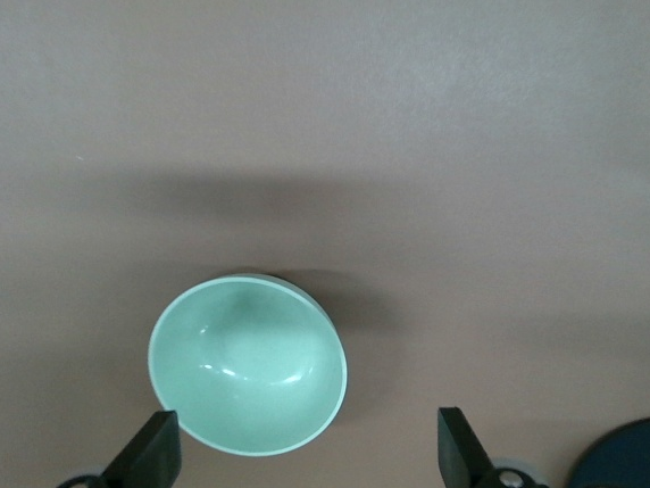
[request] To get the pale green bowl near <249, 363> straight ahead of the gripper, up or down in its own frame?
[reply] Down.
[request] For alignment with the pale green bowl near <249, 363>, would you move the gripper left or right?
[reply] Left.
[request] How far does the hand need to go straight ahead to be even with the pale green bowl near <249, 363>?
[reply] 175 millimeters.
